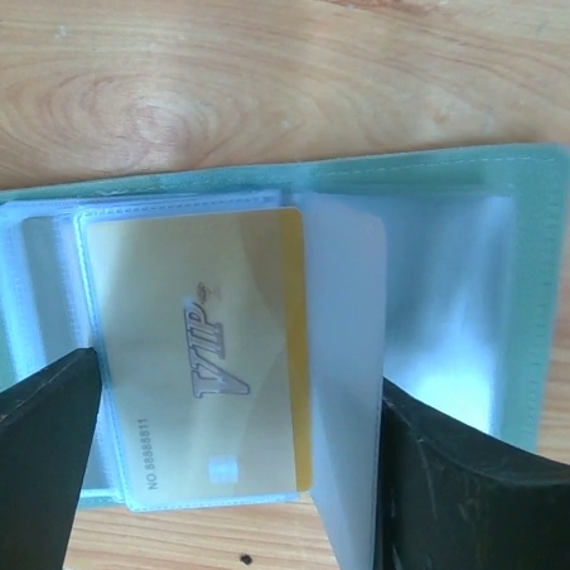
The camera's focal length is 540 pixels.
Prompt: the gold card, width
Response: 6 cm

